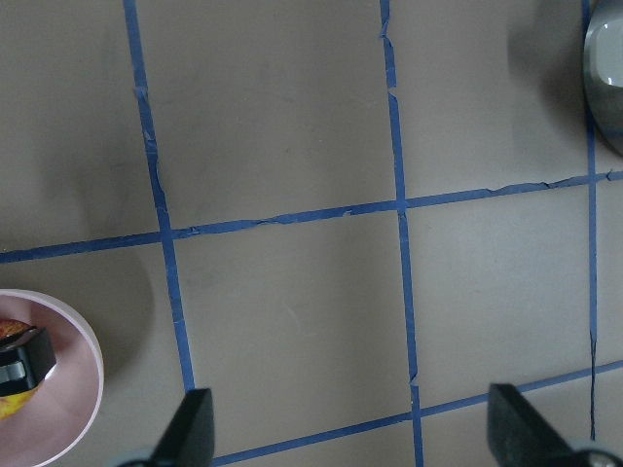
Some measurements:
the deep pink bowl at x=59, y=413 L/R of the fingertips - left
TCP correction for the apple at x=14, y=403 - left: 9.7 inches; down: 3.6 inches
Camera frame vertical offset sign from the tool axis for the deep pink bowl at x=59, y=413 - down
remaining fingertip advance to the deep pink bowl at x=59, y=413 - 8.8 inches
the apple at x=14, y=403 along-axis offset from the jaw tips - 7.2 inches
